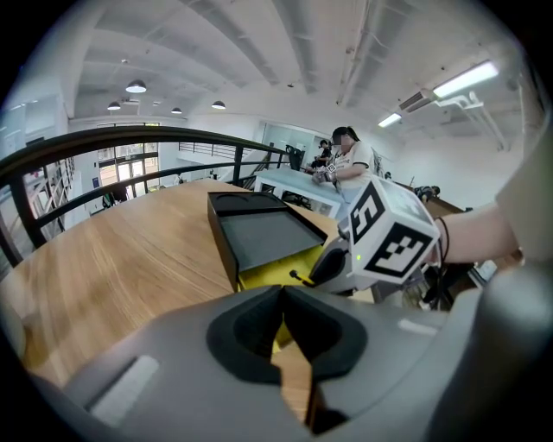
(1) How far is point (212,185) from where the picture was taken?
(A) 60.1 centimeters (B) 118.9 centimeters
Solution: A
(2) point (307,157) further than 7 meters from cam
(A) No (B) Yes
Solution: A
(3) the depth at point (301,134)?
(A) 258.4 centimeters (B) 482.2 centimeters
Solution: B
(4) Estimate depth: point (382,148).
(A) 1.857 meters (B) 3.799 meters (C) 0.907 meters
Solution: B
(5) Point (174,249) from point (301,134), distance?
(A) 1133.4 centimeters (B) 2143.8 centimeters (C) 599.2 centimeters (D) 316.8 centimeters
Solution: C
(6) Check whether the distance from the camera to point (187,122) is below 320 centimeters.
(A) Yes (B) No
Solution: B
